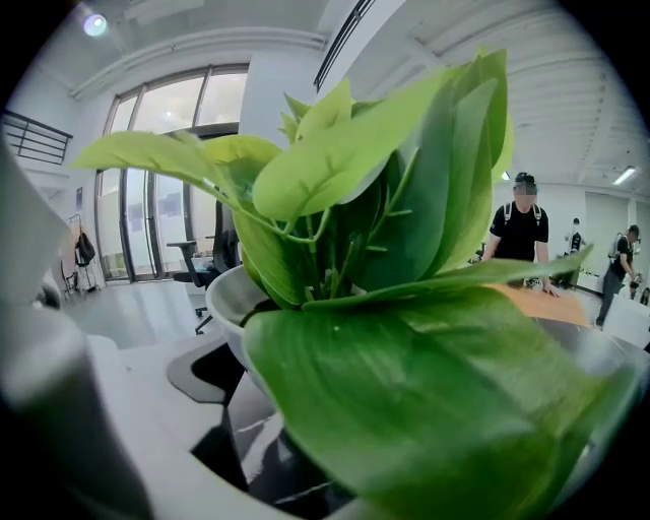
depth of the spot at pixel 264,132:
1.98 m
depth reading for the spot at pixel 217,136:
1.92 m
the spot at pixel 186,276 depth from viewpoint:
0.96 m
the spot at pixel 186,276 to the spot at pixel 217,136 dist:
2.56 m
